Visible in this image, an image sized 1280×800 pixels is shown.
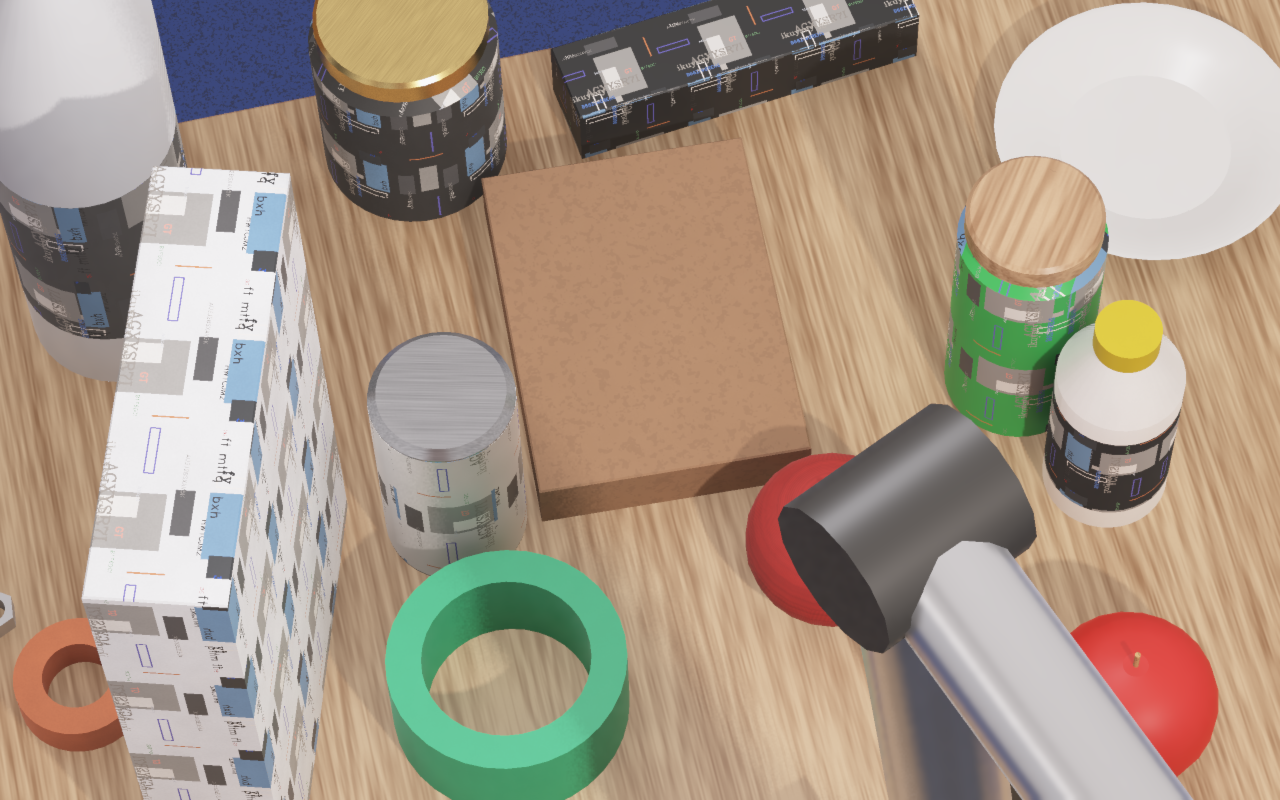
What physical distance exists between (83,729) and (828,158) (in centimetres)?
46.5

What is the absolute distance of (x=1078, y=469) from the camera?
183.8cm

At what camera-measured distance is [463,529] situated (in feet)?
5.98

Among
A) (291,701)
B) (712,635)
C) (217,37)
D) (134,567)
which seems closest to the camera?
(134,567)

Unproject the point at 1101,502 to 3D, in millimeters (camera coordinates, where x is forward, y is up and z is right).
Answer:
(1855, -47, 212)

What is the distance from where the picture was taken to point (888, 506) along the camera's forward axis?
1.26 metres

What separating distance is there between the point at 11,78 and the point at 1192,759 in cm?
59.3

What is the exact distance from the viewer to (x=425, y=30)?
1878 mm

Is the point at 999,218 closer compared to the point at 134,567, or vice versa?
the point at 134,567

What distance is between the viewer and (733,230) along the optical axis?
75.77 inches

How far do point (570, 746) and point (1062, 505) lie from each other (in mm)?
270

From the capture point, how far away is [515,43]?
303.9 centimetres

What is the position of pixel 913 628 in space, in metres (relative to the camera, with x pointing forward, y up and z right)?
(1.269, -0.072, 0.086)

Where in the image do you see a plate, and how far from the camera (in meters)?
[1152, 123], 1.981 meters

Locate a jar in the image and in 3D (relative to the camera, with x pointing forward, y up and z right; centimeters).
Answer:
(1022, 289), at (178.5, 4.9, 16.9)

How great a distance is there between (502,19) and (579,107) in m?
1.11

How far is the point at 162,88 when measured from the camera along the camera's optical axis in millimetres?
1773

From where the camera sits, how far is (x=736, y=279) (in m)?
1.91

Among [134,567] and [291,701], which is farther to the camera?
[291,701]
